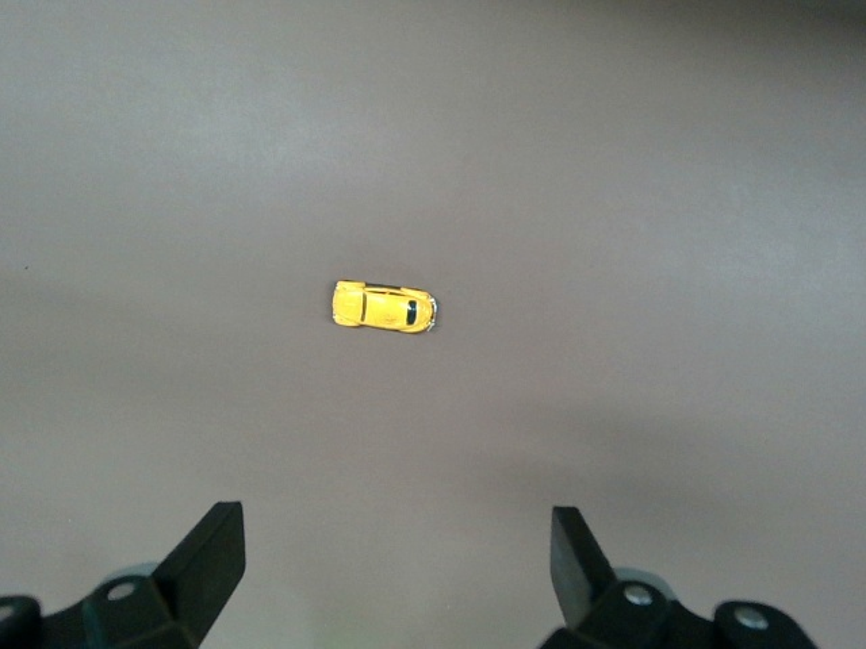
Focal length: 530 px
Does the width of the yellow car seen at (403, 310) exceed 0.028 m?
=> Yes.
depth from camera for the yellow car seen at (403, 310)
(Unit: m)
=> 0.540 m.
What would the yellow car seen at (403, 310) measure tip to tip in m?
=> 0.109 m.
